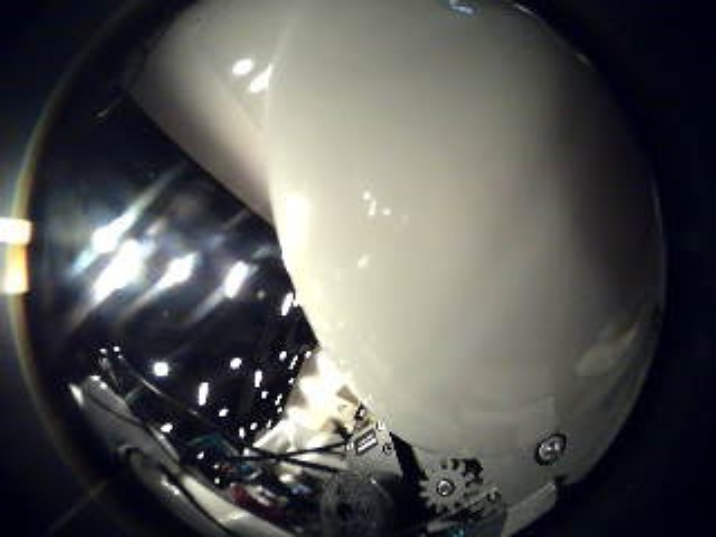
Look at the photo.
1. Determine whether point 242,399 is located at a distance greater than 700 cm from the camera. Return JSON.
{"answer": false}
